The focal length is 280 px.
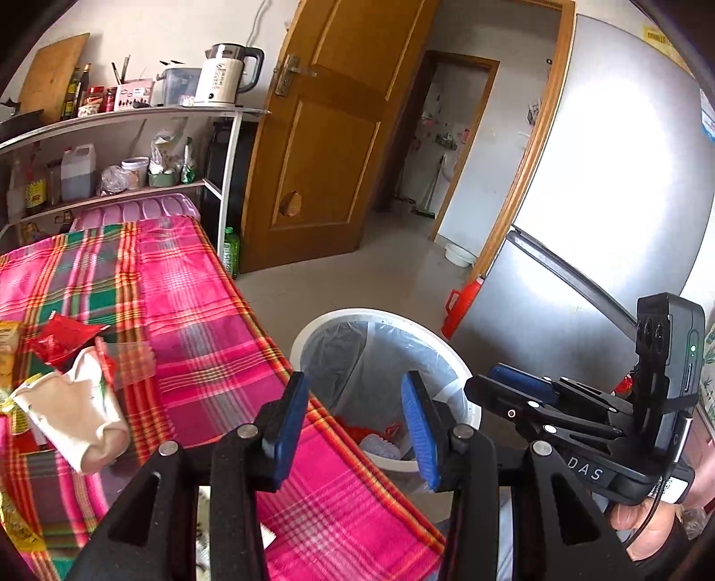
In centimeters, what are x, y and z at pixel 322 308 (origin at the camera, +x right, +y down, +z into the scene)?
(-13.3, 0.4, 117.9)

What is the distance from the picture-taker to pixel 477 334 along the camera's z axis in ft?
2.301

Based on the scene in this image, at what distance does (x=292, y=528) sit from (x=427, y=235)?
2.808 metres

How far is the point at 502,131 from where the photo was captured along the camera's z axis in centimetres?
171.3

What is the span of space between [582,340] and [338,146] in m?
1.222

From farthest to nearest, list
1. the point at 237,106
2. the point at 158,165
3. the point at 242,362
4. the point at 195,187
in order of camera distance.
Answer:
the point at 195,187 > the point at 158,165 > the point at 237,106 > the point at 242,362

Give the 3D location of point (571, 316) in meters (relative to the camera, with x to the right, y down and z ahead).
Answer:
(0.509, 0.022, 0.495)

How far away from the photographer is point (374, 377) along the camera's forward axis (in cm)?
43.3

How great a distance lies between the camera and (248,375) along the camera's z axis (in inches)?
8.08

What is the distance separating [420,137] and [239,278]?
279.6 centimetres

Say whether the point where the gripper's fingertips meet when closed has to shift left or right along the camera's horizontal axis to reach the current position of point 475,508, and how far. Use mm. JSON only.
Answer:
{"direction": "right", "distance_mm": 28}

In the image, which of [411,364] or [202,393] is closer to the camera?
[202,393]

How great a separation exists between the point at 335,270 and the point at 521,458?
1439 mm

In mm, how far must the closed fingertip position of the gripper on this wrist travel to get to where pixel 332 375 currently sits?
309

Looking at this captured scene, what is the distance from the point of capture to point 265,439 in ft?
0.226

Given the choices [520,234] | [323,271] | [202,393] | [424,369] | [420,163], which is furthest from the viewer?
[420,163]

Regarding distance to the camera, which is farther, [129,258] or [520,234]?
[520,234]

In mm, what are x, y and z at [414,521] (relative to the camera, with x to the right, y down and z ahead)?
(40, 143, 139)

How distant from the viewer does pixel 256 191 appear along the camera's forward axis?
3.280 feet

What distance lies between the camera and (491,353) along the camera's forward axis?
26.67 inches

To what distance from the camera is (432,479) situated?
0.065m

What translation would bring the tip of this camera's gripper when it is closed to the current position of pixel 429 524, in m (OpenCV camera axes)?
(0.053, 0.114, 0.010)

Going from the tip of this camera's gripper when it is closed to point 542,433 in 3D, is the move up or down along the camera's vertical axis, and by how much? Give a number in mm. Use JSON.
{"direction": "down", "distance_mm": 24}

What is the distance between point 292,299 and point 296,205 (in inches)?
17.16

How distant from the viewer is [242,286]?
3.688ft

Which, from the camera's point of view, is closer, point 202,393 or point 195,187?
point 202,393

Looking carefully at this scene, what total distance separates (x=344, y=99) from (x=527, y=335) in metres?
1.163
